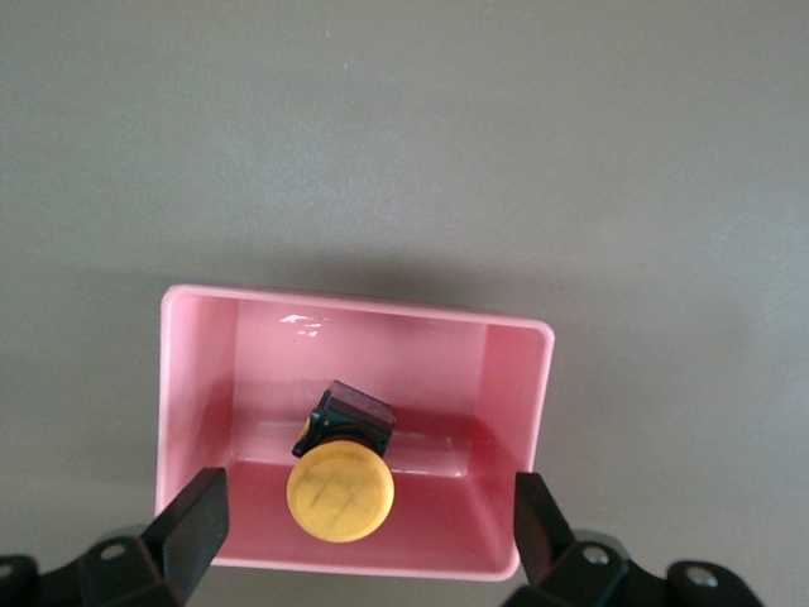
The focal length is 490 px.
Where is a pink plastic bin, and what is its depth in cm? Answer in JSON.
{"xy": [250, 359], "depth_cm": 24.9}
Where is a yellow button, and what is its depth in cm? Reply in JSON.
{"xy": [341, 483], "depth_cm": 17.7}
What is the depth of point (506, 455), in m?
0.217
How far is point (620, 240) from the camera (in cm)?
25.4
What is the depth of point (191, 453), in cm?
20.5
